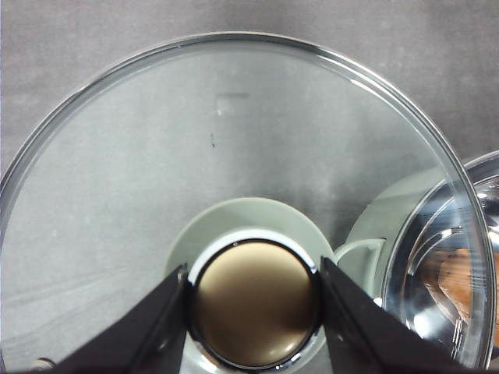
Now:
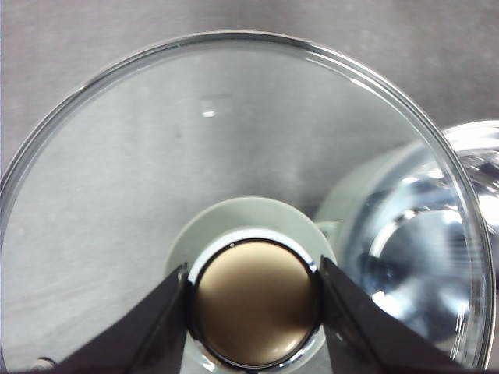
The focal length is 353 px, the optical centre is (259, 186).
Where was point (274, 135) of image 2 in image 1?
[308, 149]
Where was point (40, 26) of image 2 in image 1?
[81, 33]
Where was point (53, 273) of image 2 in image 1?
[84, 278]
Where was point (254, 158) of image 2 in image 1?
[287, 171]
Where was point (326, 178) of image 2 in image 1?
[358, 193]
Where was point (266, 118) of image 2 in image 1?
[300, 131]
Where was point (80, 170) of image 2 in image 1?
[115, 176]
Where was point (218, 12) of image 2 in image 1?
[256, 26]
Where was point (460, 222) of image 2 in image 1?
out of view
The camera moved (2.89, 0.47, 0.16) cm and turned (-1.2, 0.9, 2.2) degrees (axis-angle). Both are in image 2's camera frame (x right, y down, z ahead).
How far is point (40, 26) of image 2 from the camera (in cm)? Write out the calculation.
Match in image 1: (81, 33)
Lens distortion: small
With the camera's turn undone = (81, 33) rotated by (1.2, -0.9, -2.2) degrees = (66, 30)
Shift in x = 66 - 40 = 26 px
Pixels from centre = 66 - 259 = -193 px
Depth = (focal length * move right - pixels from centre * move ahead) / shift = (353 * 2.89 - (-193) * 0.16) / 26 = (1020.17 - (-30.88)) / 26 = 1051.05 / 26 = 40.4 cm
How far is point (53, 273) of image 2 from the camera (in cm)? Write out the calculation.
Match in image 1: (84, 278)
Lens distortion: small
With the camera's turn undone = (84, 278) rotated by (1.2, -0.9, -2.2) degrees = (82, 278)
Shift in x = 82 - 53 = 29 px
Pixels from centre = 82 - 259 = -177 px
Depth = (focal length * move right - pixels from centre * move ahead) / shift = (353 * 2.89 - (-177) * 0.16) / 29 = (1020.17 - (-28.32)) / 29 = 1048.49 / 29 = 36.2 cm
